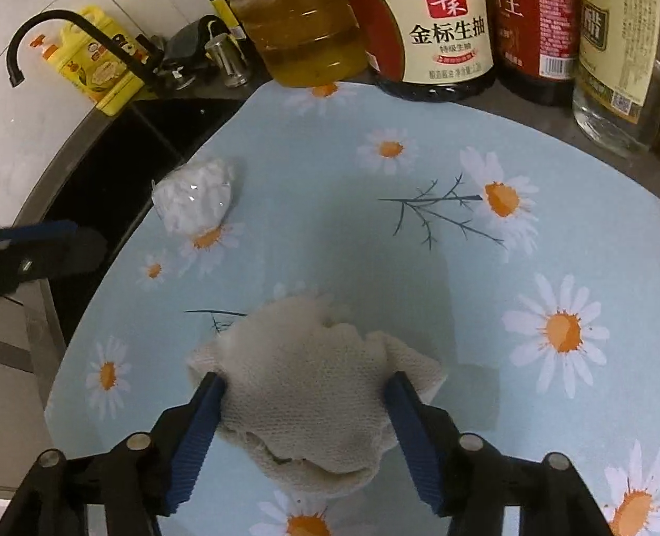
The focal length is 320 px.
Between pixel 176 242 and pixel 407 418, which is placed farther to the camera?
pixel 176 242

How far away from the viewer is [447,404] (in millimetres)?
120

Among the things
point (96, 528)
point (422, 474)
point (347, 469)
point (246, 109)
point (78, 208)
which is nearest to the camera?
point (422, 474)

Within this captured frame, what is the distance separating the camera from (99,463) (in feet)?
0.18

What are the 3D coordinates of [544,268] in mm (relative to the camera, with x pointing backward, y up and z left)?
(-130, 3, -103)

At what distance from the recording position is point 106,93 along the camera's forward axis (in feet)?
1.43

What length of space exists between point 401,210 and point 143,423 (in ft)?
0.66

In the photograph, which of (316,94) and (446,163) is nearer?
(446,163)

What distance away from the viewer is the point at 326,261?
0.17 m

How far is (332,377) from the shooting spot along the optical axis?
0.11 meters

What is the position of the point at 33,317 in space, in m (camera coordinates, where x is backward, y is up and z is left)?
(-0.291, -0.055, 0.394)

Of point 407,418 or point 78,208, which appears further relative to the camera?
point 78,208

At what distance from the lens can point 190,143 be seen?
28.8 centimetres

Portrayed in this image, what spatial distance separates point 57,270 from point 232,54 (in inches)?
11.26

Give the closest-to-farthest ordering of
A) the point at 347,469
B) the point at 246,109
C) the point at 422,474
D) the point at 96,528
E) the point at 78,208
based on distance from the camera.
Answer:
the point at 422,474 < the point at 347,469 < the point at 96,528 < the point at 246,109 < the point at 78,208

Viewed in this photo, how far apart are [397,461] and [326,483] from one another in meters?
0.04

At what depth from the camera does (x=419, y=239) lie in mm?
158

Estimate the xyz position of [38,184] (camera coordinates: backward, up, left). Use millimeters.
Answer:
(-442, 194, 584)

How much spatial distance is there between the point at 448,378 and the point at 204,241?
0.17 meters

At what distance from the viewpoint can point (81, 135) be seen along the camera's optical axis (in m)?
0.47

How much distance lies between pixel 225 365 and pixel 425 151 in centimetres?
16.0

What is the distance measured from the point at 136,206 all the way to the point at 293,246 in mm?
200

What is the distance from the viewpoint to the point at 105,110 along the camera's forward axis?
463 mm
